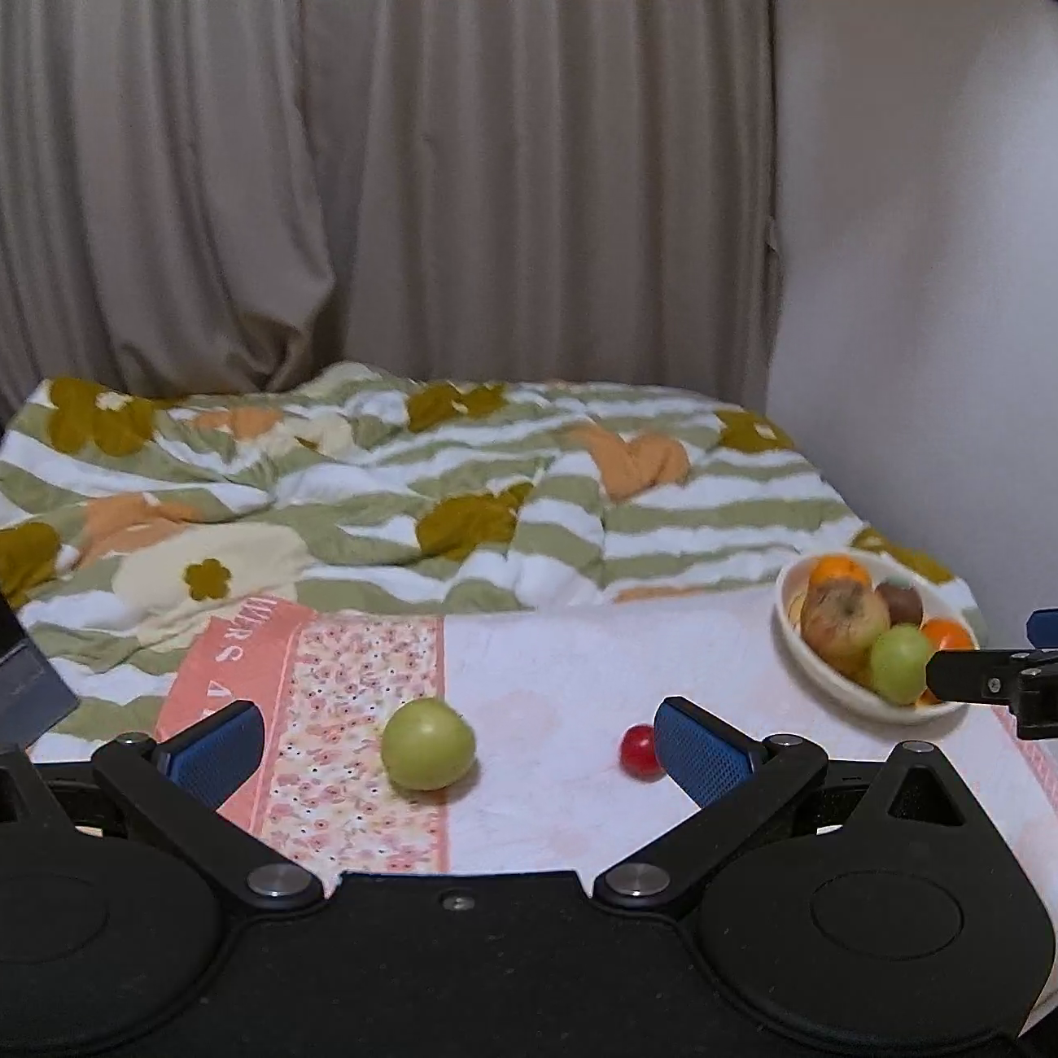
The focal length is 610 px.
If you cut the photo vertically between the small red fruit near (639,749) and the loose green apple near (427,745), would the loose green apple near (427,745) be on the left-hand piece?
[A] yes
[B] no
[A]
If the loose green apple near (427,745) should be pushed toward the small red fruit near (639,749), do the fingers go on its right or left side in the camera image?
[A] left
[B] right
[A]
